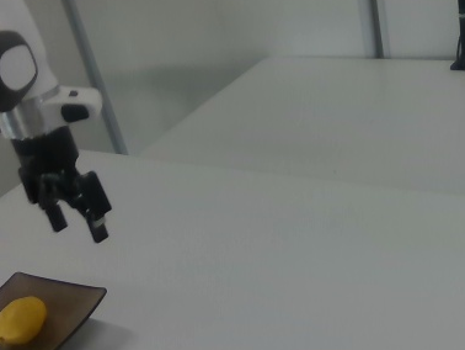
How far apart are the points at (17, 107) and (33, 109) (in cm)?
1.9
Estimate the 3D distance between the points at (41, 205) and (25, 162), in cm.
10.5
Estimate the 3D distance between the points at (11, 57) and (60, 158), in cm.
16.9
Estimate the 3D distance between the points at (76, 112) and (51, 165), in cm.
8.1
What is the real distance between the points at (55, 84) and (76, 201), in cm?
15.7
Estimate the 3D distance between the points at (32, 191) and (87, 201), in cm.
12.8
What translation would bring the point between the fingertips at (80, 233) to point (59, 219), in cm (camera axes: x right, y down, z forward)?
-3.6, -1.9, 1.9
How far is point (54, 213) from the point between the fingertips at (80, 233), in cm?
5.1
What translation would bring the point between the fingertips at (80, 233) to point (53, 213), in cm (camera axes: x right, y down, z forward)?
-4.2, -2.8, 0.9
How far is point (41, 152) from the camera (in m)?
0.966
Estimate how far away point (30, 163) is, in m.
0.974
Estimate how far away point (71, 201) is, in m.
1.004
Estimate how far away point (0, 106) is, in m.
0.847
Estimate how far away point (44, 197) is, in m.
1.039
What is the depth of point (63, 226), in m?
1.095
